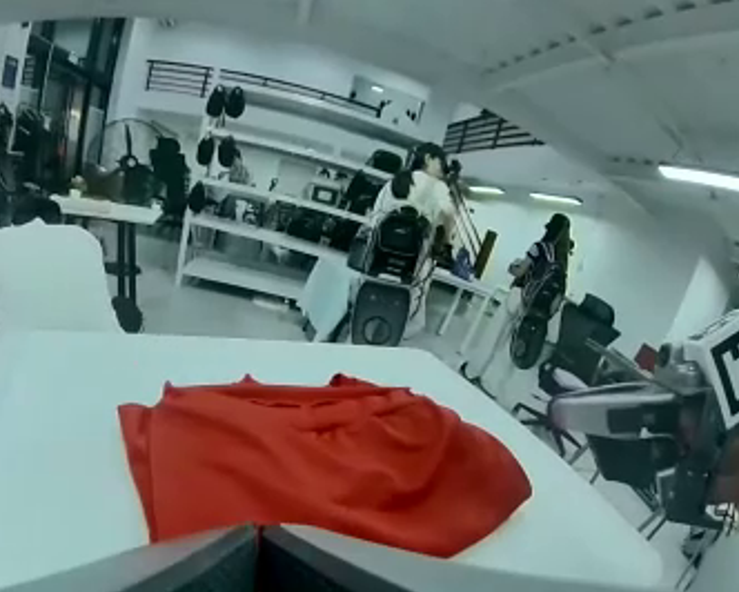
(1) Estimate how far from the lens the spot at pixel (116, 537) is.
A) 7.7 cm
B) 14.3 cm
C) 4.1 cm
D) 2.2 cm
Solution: B
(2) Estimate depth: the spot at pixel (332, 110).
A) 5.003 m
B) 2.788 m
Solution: B
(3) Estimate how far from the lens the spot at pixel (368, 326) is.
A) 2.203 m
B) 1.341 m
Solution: A
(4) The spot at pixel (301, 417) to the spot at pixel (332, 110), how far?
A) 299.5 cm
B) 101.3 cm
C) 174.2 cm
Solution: A
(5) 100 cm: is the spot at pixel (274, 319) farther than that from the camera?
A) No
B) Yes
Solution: B
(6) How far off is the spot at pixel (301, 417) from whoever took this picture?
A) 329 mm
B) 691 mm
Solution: A
